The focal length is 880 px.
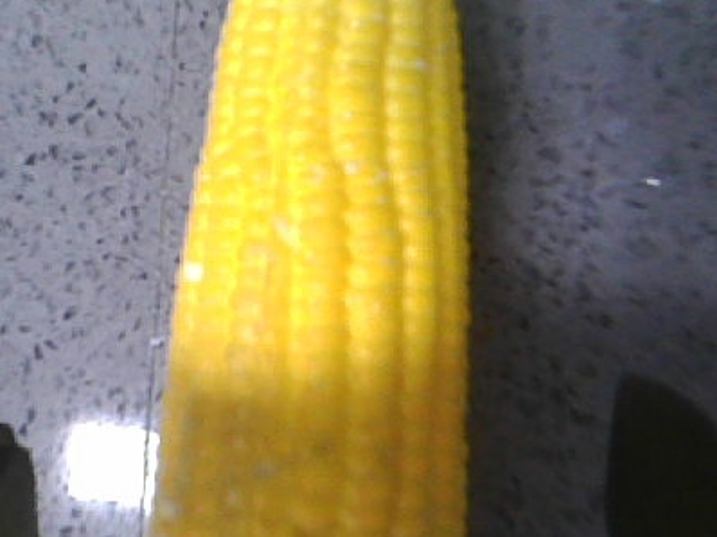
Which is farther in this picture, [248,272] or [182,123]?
[182,123]

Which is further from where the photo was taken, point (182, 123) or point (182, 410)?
point (182, 123)

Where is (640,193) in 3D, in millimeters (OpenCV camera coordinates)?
(51, -14, 165)

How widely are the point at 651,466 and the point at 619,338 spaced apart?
0.191 ft

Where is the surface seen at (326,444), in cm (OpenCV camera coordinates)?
(-0.5, 2.5, 12.7)

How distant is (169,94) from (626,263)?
0.318 feet

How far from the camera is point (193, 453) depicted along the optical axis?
0.432 ft

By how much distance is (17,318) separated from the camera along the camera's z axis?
18.7 cm

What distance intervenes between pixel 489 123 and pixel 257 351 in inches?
2.74

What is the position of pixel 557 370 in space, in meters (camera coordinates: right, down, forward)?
(0.036, 0.019, 0.166)

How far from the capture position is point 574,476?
0.539ft

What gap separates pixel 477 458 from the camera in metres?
0.17

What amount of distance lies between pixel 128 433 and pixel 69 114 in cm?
6.9

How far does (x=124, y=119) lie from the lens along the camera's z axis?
0.18 meters

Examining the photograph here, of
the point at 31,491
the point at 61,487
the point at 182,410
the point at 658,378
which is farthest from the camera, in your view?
the point at 61,487

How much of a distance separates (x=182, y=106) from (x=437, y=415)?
0.09 m

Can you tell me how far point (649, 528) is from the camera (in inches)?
4.34

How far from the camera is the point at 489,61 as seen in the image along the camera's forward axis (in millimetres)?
171

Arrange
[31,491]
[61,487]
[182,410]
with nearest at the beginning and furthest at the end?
[31,491]
[182,410]
[61,487]

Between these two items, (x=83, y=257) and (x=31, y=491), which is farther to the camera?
(x=83, y=257)

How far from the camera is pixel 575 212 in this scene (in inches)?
6.56

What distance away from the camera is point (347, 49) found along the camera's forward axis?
0.444ft
